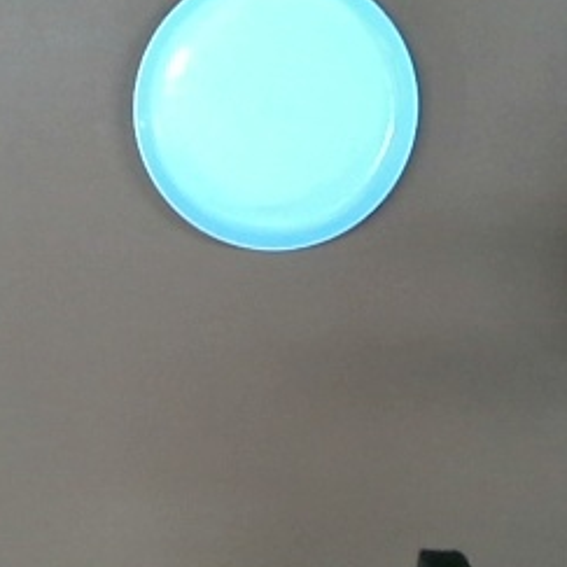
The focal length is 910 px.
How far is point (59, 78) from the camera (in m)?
0.614
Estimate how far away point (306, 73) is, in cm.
60.1
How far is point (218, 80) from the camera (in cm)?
60.2
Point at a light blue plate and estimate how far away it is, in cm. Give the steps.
Position in the image: (274, 80)
Edges: (175, 208), (376, 6)
Apparent size = sqrt((376 - 175)^2 + (208 - 6)^2) = 285 px
Real size ≈ 18.5 cm
Distance = focal length * real size / apparent size = 910 * 18.5 / 285 = 59.1 cm
